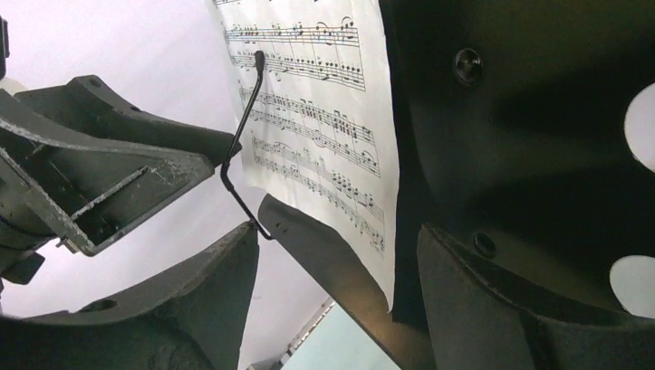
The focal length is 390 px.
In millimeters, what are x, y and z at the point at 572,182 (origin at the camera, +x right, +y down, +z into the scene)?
(63, -1, 98)

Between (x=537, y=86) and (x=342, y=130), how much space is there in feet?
0.36

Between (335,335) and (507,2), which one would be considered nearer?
(507,2)

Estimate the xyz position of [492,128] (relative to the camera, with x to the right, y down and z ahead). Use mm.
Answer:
(49, -17, 115)

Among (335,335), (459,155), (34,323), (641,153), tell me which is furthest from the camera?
(335,335)

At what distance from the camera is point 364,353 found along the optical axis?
73.1cm

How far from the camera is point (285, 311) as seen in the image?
2.918 ft

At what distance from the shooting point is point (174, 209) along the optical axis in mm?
713

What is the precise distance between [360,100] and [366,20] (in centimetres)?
3.5

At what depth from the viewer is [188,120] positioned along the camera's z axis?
680 mm

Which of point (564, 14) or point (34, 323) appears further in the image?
point (564, 14)

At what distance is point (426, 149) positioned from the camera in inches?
5.76

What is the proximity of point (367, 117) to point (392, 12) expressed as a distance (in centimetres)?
4.6

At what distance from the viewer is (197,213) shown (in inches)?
29.02

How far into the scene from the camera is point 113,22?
594 millimetres

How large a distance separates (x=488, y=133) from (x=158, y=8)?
644 mm

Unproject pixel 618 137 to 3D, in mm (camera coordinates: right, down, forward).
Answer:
(65, -10, 84)

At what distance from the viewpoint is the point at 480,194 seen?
0.429 ft

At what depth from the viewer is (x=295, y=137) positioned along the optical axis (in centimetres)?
26.1

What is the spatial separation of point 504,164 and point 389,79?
0.171ft

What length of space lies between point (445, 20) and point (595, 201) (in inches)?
2.54

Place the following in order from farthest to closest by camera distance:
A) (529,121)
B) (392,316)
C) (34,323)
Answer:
(392,316) → (529,121) → (34,323)

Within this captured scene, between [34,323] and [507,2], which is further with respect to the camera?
[507,2]
